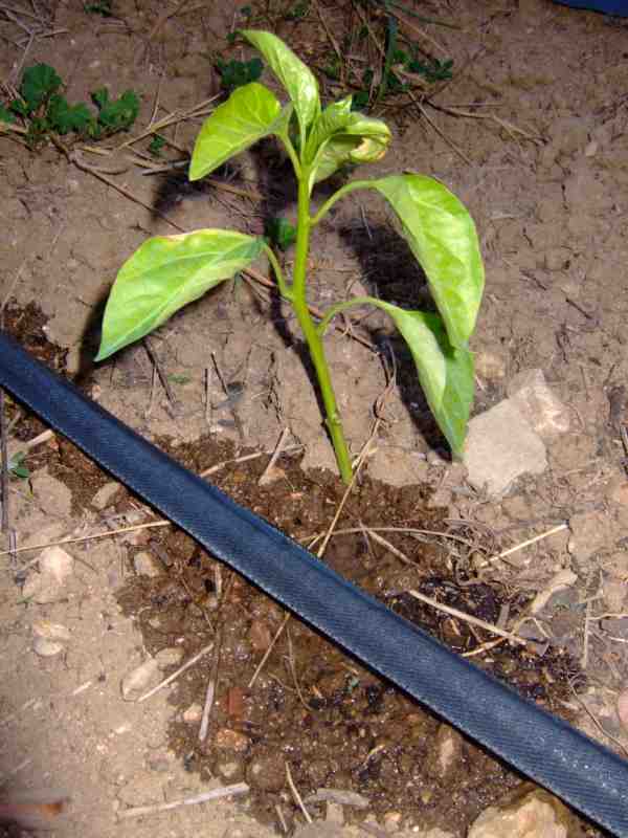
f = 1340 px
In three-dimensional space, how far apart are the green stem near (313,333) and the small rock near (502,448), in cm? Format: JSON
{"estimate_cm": 10.5}

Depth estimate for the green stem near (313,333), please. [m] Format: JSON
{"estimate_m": 0.500}

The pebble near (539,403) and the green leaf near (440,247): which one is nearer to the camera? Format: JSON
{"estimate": "green leaf"}

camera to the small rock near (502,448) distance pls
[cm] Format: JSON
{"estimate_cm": 55.4}

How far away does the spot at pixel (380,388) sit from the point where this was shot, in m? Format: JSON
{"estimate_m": 0.576}

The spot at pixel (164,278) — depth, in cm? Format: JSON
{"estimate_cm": 44.1}

